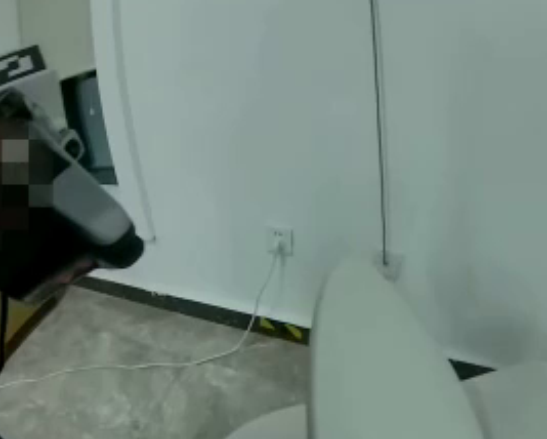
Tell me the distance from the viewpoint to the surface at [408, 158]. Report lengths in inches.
Approximately 31 inches.
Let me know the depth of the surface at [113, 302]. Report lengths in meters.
Its depth is about 1.45 meters.
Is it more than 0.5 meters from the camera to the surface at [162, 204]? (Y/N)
Y
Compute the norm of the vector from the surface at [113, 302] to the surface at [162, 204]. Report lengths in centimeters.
It comes to 64 centimeters.
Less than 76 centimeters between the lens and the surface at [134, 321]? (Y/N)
N
